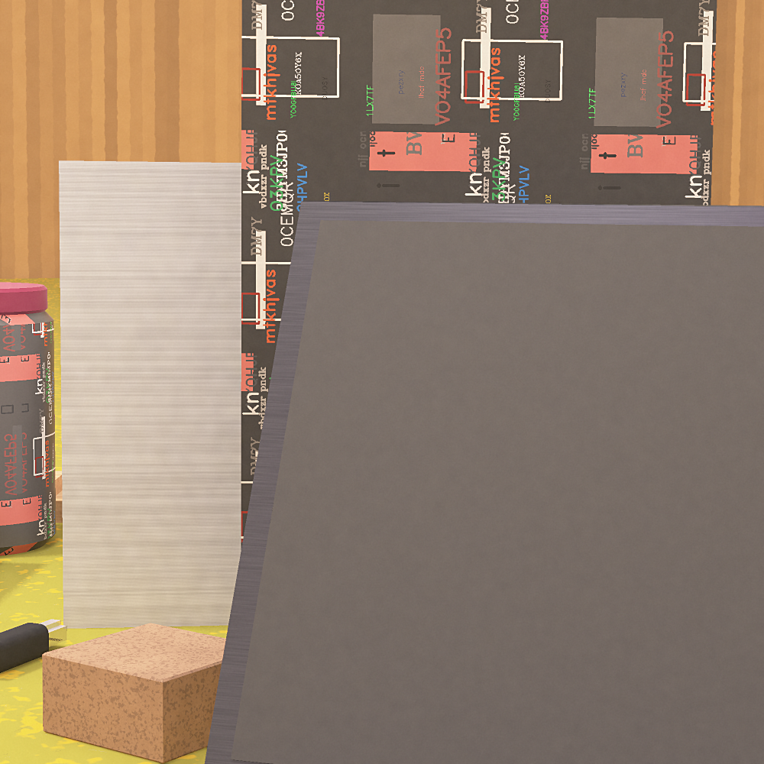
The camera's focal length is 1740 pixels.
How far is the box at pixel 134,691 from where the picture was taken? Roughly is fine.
64 cm
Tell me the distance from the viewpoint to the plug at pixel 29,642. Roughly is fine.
76 cm
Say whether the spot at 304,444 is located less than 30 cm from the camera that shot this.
no
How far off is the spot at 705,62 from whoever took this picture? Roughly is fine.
74 cm
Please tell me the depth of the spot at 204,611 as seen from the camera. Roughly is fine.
83 cm
